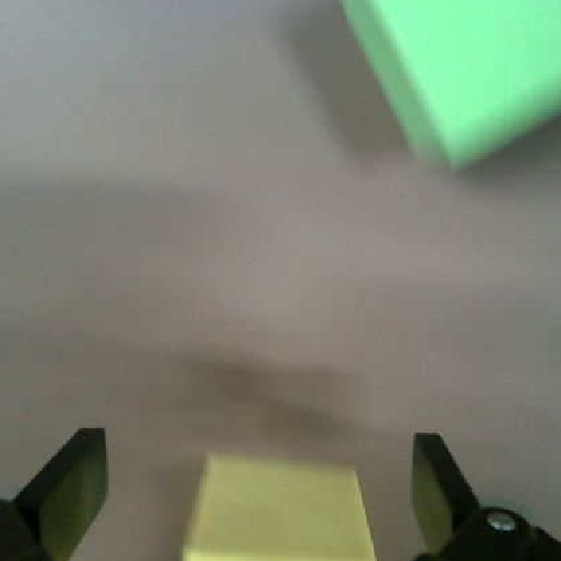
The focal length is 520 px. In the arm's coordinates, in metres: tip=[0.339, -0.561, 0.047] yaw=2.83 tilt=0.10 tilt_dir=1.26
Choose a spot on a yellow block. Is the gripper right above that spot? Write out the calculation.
Yellow block: at (279, 519)
Where the gripper would land: (268, 387)
Error right in the image ≈ 0.005 m
Error up in the image ≈ -0.031 m
Image right, in the arm's axes = (cos(yaw), sin(yaw)) = (cos(2.83), sin(2.83)) = (-0.952, 0.307)
Image up, in the arm's axes = (-sin(yaw), cos(yaw)) = (-0.307, -0.952)
Move = error right × image right + error up × image up = 0.005 × (-0.952, 0.307) + (-0.031) × (-0.307, -0.952) = (0.005, 0.031) m
Goal = tip + move = (0.339, -0.561) + (0.005, 0.031) = (0.344, -0.530) m
Distance to move = √(0.005² + 0.031²) = 0.031 m
Lined up (within 0.02 m)? 0.031 ≥ 0.02, so no
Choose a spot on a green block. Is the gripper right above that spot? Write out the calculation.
Green block: at (491, 34)
Where the gripper would land: (268, 387)
Error right in the image ≈ 0.063 m
Error up in the image ≈ 0.123 m
Image right, in the arm's axes = (cos(yaw), sin(yaw)) = (cos(2.83), sin(2.83)) = (-0.952, 0.307)
Image up, in the arm's axes = (-sin(yaw), cos(yaw)) = (-0.307, -0.952)
Move = error right × image right + error up × image up = 0.063 × (-0.952, 0.307) + 0.123 × (-0.307, -0.952) = (-0.098, -0.098) m
Goal = tip + move = (0.339, -0.561) + (-0.098, -0.098) = (0.241, -0.659) m
Distance to move = √((-0.098)² + (-0.098)²) = 0.139 m
Lined up (within 0.02 m)? 0.139 ≥ 0.02, so no
